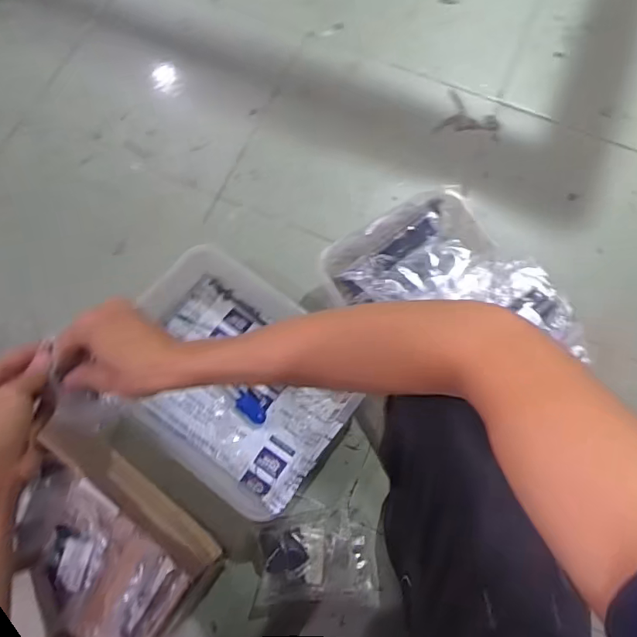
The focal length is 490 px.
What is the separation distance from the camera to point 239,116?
0.87 m

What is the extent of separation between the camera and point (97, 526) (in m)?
0.62

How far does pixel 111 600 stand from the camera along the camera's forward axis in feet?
1.93

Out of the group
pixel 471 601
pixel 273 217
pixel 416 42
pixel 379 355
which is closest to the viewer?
pixel 379 355

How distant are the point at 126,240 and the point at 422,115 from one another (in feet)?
1.86

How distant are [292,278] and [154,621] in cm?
50.8

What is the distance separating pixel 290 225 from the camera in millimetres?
852

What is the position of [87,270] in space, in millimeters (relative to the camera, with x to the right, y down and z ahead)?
(-340, -71, 725)

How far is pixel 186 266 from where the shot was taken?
754 mm

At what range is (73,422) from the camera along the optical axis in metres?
0.45

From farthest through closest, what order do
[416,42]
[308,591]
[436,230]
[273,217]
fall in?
1. [416,42]
2. [273,217]
3. [436,230]
4. [308,591]

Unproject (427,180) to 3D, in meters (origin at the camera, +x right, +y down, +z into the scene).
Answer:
(0.193, -0.244, 0.863)

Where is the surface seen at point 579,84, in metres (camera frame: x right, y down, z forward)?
(0.502, -0.450, 0.934)

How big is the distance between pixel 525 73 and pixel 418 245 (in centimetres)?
49.3

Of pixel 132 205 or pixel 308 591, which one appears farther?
pixel 132 205

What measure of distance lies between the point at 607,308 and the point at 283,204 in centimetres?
56.0

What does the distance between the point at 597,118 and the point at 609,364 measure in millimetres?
473

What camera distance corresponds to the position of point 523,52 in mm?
977

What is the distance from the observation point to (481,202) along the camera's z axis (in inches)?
32.88

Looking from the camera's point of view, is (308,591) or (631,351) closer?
(308,591)

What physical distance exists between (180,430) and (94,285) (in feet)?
0.87

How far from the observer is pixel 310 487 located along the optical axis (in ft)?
2.24

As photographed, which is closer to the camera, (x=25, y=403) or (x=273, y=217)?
(x=25, y=403)
